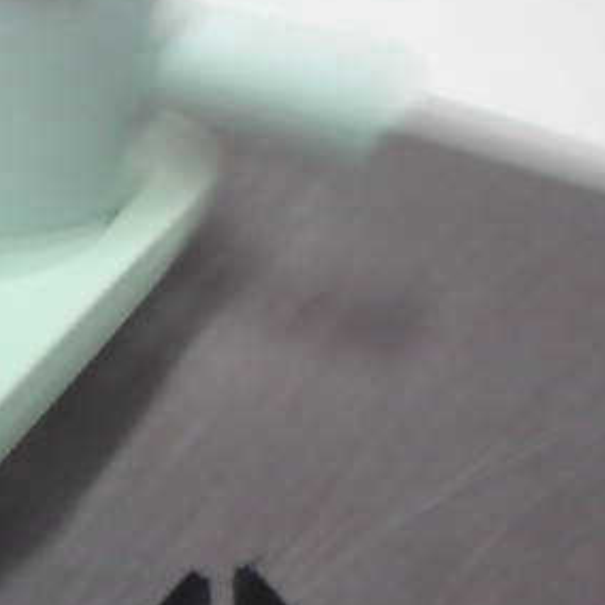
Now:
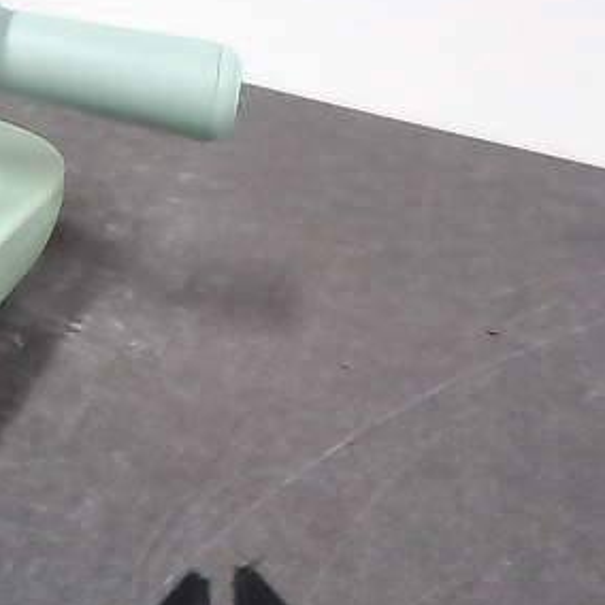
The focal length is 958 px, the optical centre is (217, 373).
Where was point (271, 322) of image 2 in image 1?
[377, 362]
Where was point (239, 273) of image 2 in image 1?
[347, 308]
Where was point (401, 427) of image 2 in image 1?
[503, 481]
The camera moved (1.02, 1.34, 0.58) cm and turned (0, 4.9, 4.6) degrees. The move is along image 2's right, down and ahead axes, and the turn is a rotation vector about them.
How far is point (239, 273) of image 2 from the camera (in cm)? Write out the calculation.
Same point in image 1: (347, 308)
Lens distortion: small
Corrected for the turn = (347, 308) rotated by (0, -4.9, -4.6) degrees = (259, 302)
Shift in y = 302 − 273 = 29 px
Pixels from centre = 302 − 373 = -71 px
Depth = (focal length × move down − pixels from centre × move ahead) / shift = (958 × 1.34 − (-71) × 0.58) / 29 = (1283.72 − (-41.18)) / 29 = 1324.9 / 29 = 45.7 cm
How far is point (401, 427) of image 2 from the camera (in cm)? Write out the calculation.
Same point in image 1: (503, 481)
Lens distortion: small
Corrected for the turn = (503, 481) rotated by (0, -4.9, -4.6) degrees = (423, 459)
Shift in y = 459 − 427 = 32 px
Pixels from centre = 459 − 373 = 86 px
Depth = (focal length × move down − pixels from centre × move ahead) / shift = (958 × 1.34 − 86 × 0.58) / 32 = (1283.72 − 49.88) / 32 = 1233.84 / 32 = 38.6 cm
